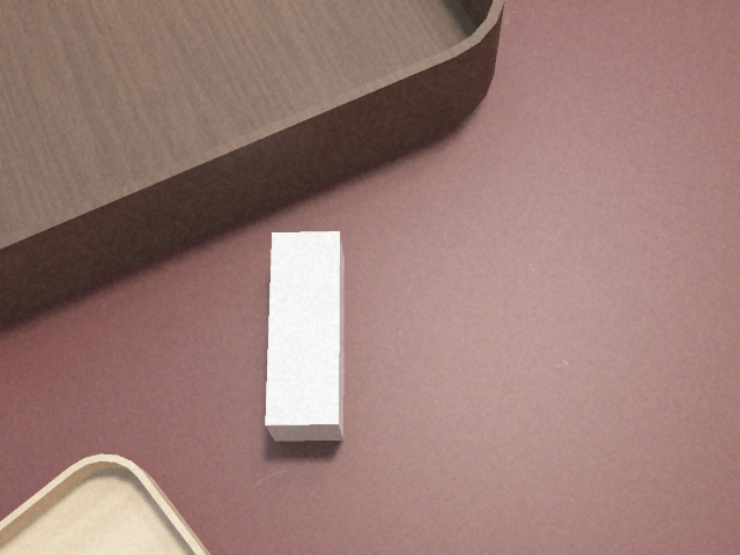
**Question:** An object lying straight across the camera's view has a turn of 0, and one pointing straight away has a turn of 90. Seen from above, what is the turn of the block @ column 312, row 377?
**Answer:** 90°

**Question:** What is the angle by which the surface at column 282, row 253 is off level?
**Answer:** 0°

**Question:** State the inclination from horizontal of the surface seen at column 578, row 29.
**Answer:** 0°

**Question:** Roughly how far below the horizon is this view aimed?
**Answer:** 68°

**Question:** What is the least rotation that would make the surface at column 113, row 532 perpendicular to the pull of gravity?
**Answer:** 0°

